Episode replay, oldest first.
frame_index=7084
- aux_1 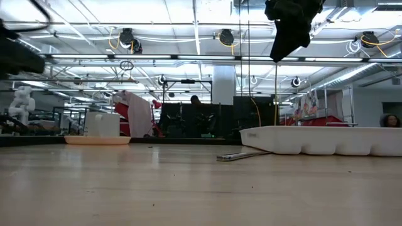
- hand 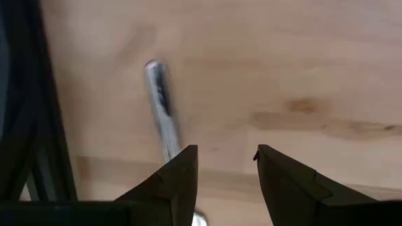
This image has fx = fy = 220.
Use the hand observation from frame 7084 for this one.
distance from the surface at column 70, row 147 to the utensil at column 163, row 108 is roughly eight centimetres
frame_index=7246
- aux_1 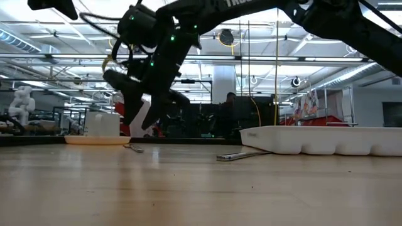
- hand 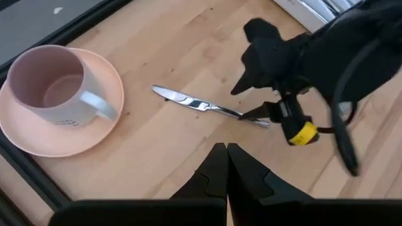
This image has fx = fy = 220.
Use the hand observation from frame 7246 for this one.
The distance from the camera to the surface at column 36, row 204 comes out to thirty-two centimetres.
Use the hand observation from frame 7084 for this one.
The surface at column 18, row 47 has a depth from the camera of thirteen centimetres.
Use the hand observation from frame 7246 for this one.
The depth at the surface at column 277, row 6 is fifty centimetres.
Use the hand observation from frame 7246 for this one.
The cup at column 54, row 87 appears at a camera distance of thirty-seven centimetres.
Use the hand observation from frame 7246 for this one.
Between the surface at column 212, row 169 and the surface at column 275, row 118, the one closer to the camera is the surface at column 212, row 169.
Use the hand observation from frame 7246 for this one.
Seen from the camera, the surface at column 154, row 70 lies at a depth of forty-two centimetres.
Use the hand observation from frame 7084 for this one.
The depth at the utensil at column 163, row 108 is fifteen centimetres.
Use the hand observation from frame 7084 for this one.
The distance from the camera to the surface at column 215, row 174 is seventeen centimetres.
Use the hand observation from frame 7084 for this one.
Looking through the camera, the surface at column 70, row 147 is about seventeen centimetres away.
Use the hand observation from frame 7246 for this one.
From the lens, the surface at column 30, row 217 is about thirty-two centimetres away.
